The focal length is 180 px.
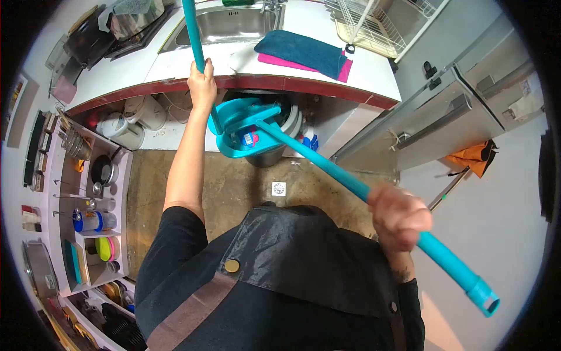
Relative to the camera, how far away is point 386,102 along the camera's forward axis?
0.493 metres

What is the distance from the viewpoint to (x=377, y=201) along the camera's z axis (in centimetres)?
16.7

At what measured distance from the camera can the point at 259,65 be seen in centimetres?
44.0

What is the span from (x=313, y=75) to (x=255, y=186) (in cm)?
94.1

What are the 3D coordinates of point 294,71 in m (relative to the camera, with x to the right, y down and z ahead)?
(0.044, -0.293, 0.445)

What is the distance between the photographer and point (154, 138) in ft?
3.969

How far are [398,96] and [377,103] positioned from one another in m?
0.081

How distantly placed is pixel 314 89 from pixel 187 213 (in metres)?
0.472

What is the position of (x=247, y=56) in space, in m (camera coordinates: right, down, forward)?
(-0.091, -0.351, 0.443)

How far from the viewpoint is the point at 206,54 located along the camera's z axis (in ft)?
1.452

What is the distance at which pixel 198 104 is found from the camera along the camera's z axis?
0.314 meters

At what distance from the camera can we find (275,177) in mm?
1303

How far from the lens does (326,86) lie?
475 millimetres

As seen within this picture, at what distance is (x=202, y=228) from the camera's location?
0.264 m

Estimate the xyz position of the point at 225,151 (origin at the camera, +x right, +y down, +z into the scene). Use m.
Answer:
(-0.172, -0.081, 0.563)
